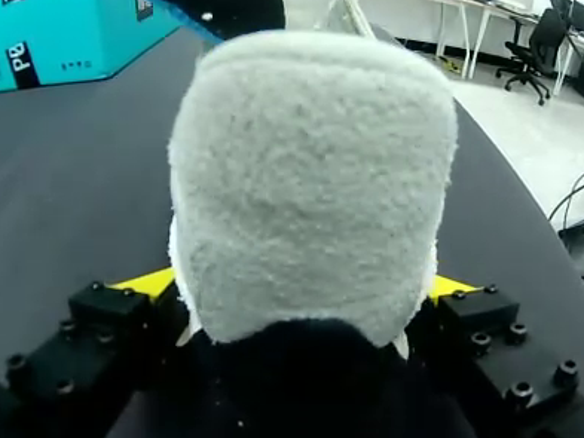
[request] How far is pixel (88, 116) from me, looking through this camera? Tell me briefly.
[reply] I'd estimate 24.5 cm.
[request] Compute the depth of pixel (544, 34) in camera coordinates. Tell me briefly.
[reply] It's roughly 168.5 cm from the lens.
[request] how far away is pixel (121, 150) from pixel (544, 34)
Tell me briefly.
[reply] 312.2 cm or so.
